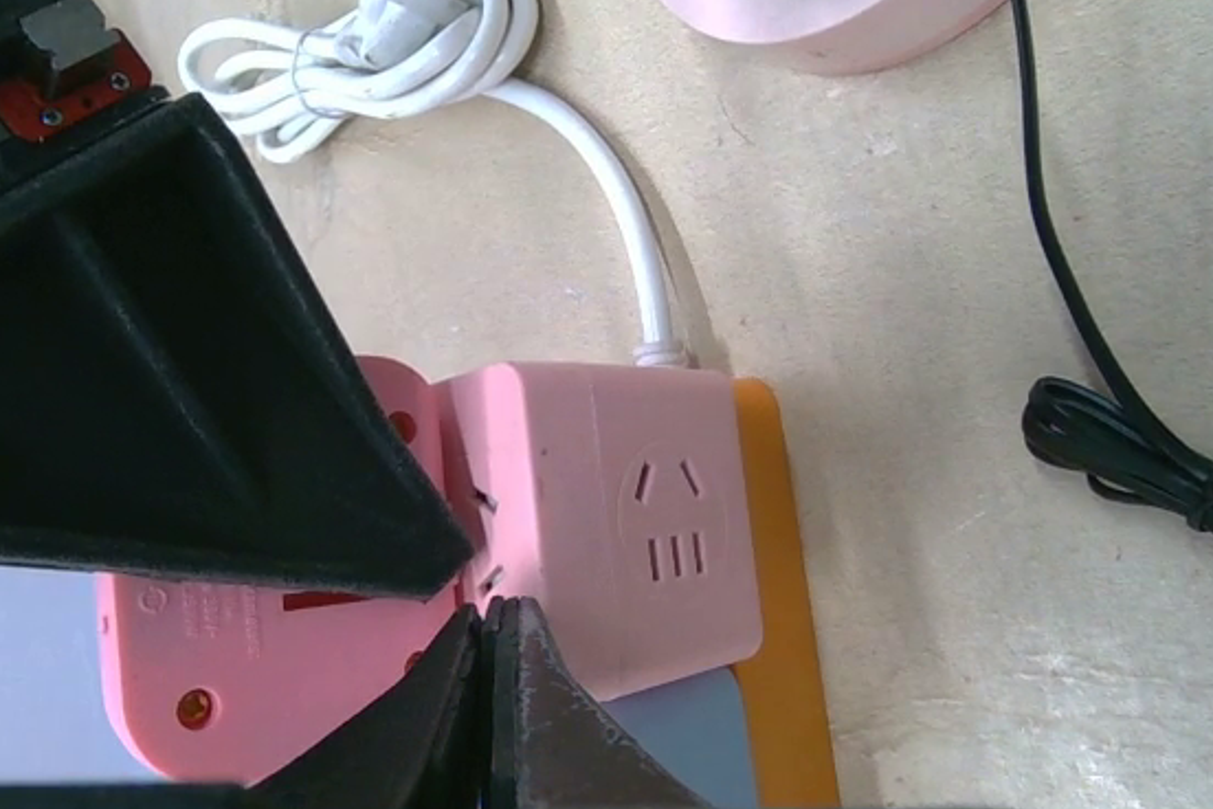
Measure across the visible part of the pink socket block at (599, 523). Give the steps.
Actual span: about 5.9 cm
Opposite edges: (580, 366), (621, 693)
Apparent span = sqrt((621 - 580)^2 + (693 - 366)^2) = 330 px
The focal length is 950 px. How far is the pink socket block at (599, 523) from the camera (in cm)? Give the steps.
Depth = focal length * actual span / apparent span = 950 * 5.9 / 330 = 17.0 cm
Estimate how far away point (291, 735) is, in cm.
14.6
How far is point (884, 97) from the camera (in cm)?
19.5
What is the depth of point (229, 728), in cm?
14.0
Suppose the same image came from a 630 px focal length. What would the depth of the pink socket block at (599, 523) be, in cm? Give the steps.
Depth = focal length * actual span / apparent span = 630 * 5.9 / 330 = 11.3 cm
